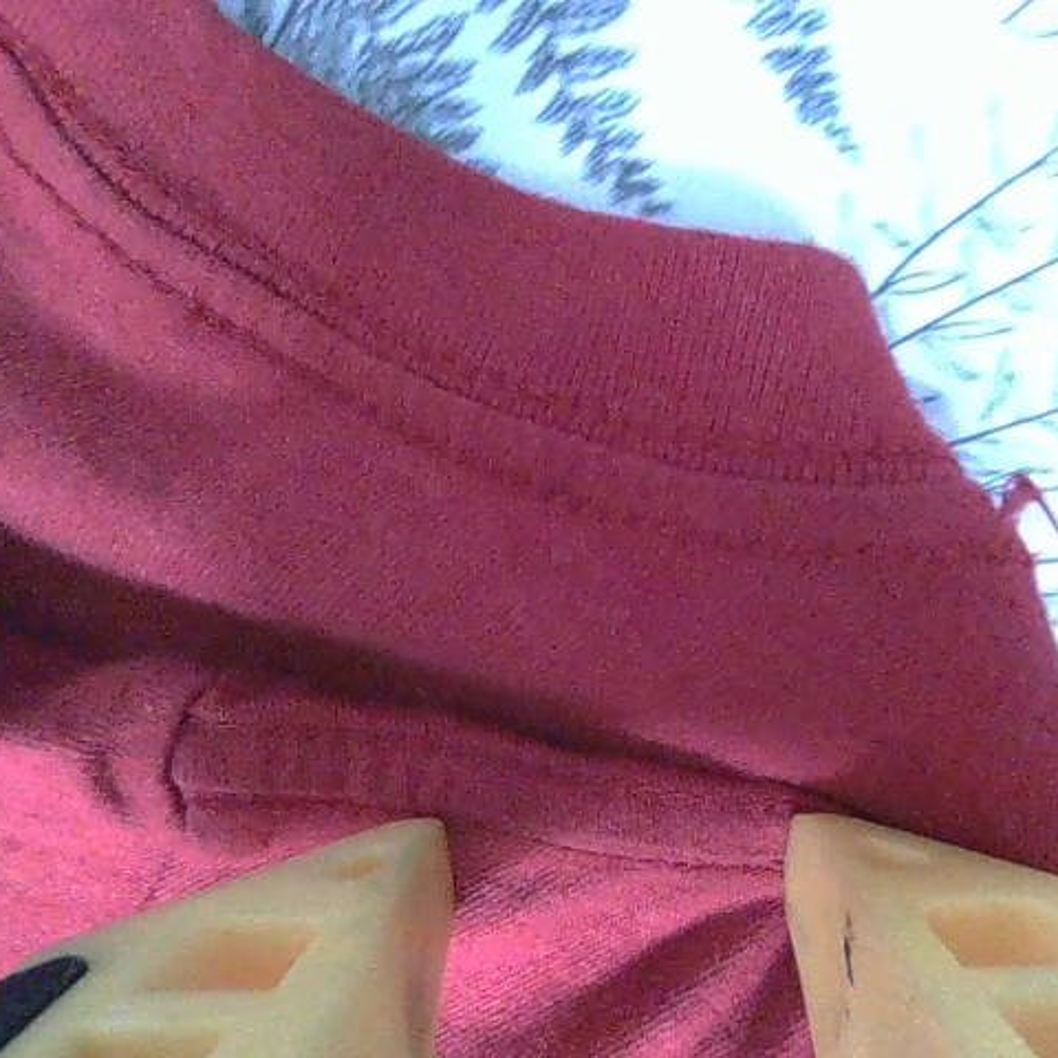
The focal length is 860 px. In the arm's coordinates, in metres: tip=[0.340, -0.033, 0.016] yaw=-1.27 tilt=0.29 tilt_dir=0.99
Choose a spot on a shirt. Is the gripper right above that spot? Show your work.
Shirt: pixel (477, 441)
Spot straight below the gripper: (623, 856)
Gap right in the picture: about -0.014 m
Gap up in the picture: about 0.045 m
Picture right, in the arm's axes = (cos(yaw), sin(yaw)) = (cos(-1.27), sin(-1.27)) = (0.296, -0.955)
Picture up, in the arm's axes = (-sin(yaw), cos(yaw)) = (0.955, 0.296)
Move = gap right * picture right + gap up * picture up = -0.014 * (0.296, -0.955) + 0.045 * (0.955, 0.296) = (0.039, 0.027) m
Goal = tip + move = (0.340, -0.033) + (0.039, 0.027) = (0.379, -0.006) m
Distance to move = sqrt(0.039^2 + 0.027^2) = 0.047 m
Lined up (within 0.02 m)? 0.047 >= 0.02, so no
